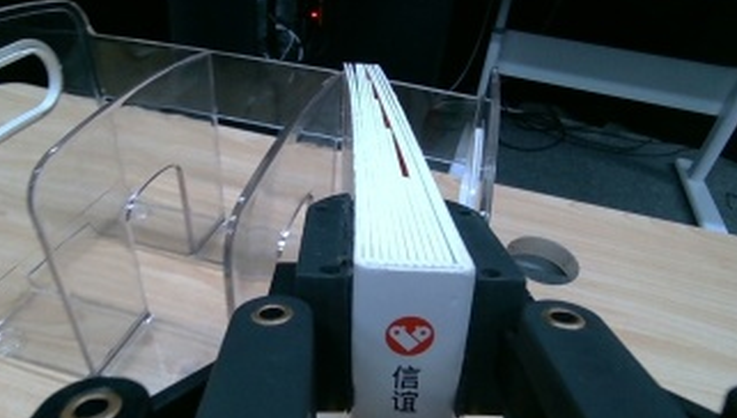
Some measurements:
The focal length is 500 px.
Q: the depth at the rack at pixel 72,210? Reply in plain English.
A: From the viewpoint of this photo, the rack at pixel 72,210 is 201 mm away.
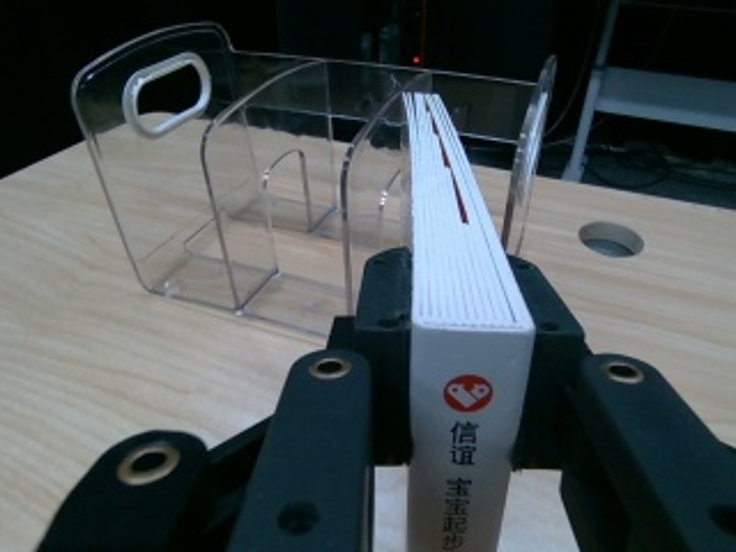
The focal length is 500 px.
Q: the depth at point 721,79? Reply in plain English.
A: From the viewpoint of this photo, point 721,79 is 1429 mm away.
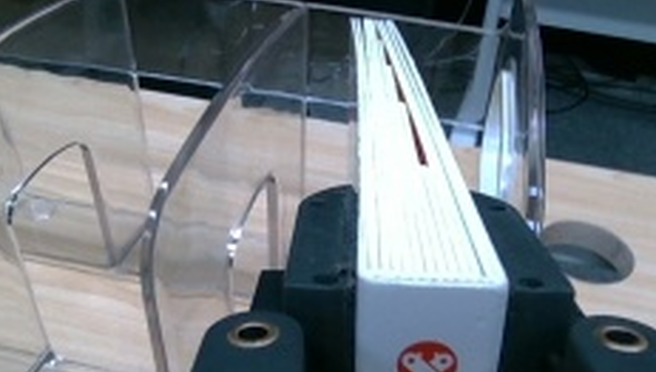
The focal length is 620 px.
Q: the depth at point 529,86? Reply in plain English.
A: From the viewpoint of this photo, point 529,86 is 146 mm away.
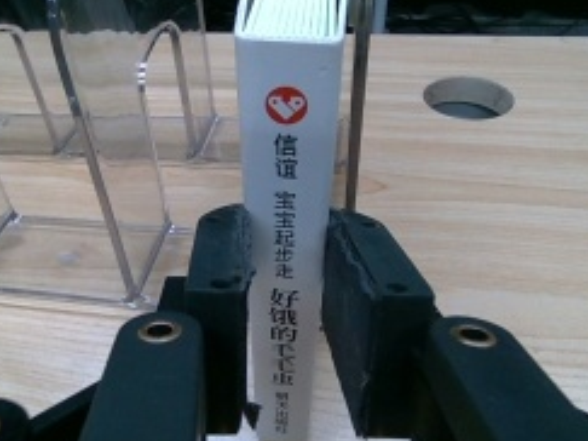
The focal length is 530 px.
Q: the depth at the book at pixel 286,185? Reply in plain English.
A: From the viewpoint of this photo, the book at pixel 286,185 is 90 mm away.
